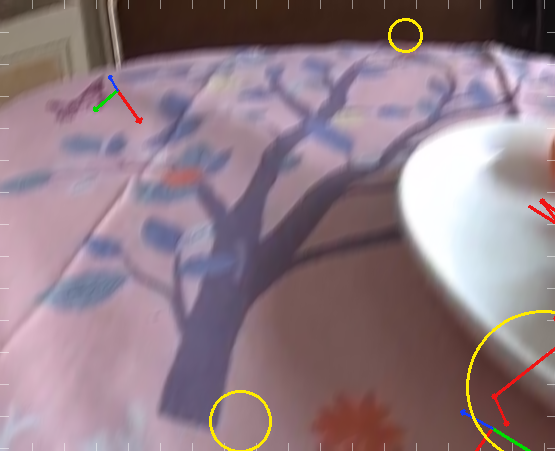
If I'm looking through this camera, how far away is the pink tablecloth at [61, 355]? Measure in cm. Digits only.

20.1

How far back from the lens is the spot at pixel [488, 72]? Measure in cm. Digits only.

45.1

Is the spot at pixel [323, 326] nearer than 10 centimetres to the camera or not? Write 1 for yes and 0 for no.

0

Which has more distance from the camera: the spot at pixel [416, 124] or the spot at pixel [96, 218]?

spot at pixel [416, 124]

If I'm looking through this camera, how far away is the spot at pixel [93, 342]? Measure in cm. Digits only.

20.8

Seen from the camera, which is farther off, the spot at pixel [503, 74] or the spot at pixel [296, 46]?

spot at pixel [296, 46]

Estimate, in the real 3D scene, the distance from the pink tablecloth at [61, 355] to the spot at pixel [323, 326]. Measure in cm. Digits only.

10.9

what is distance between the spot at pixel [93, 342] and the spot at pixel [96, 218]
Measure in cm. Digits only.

10.0

